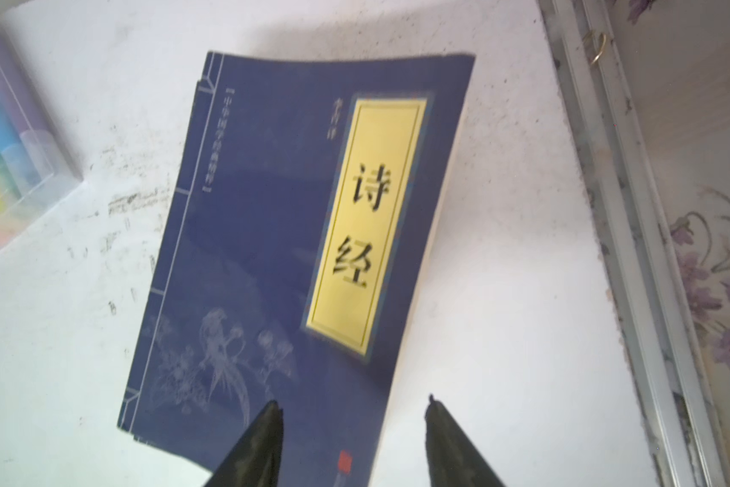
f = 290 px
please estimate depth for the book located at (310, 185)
12.3cm.
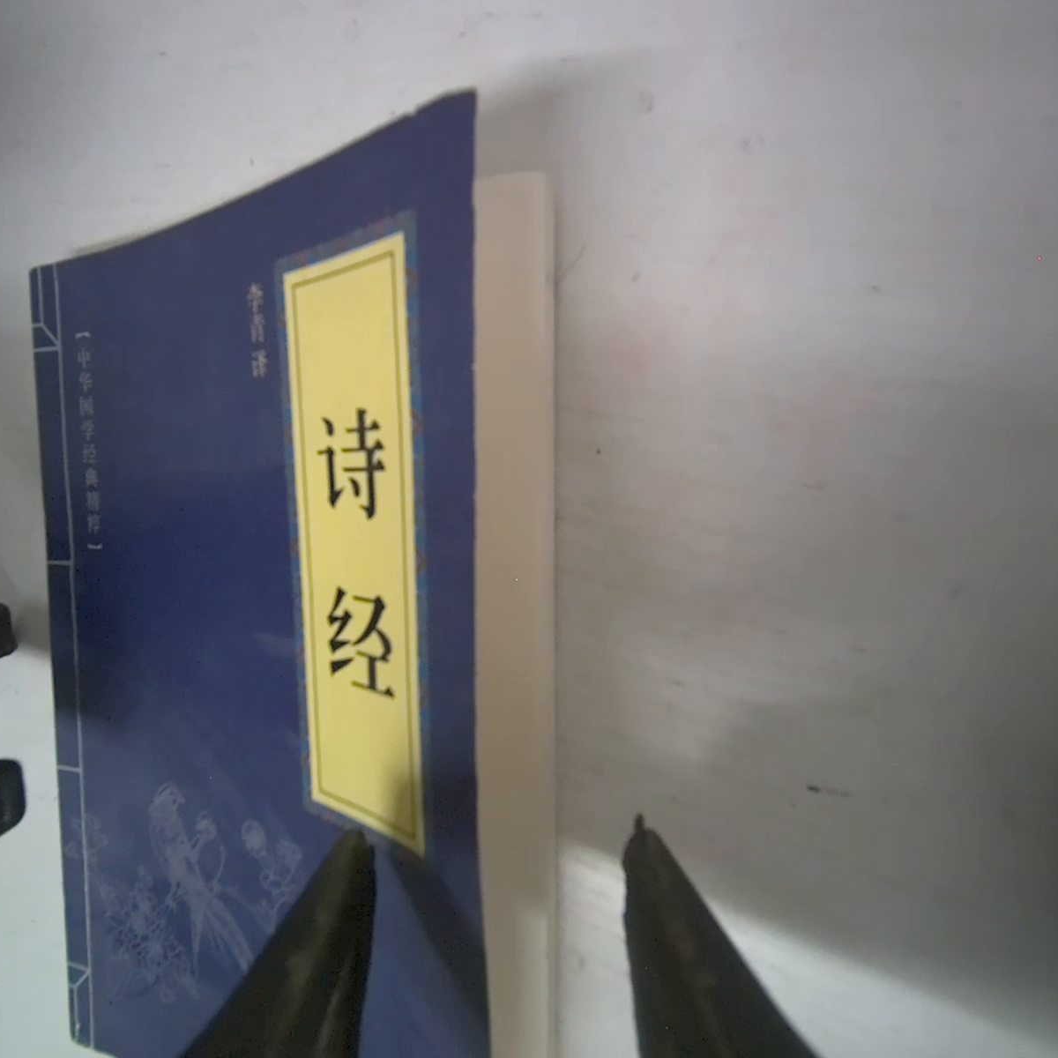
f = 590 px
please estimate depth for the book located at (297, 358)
10.0cm.
